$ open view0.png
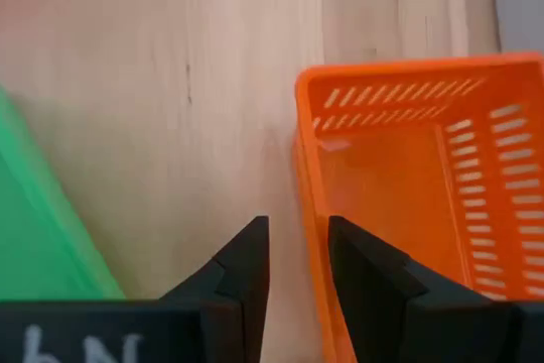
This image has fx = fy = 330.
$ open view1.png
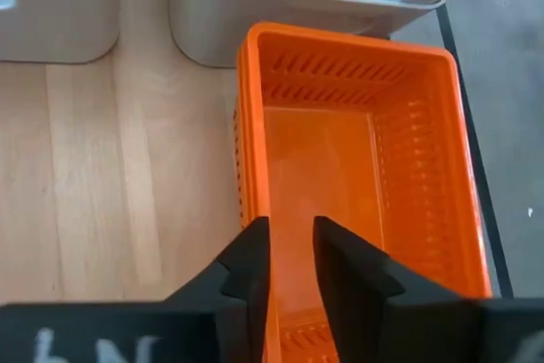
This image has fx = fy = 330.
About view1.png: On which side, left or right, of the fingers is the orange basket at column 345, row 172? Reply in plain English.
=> Looks like right.
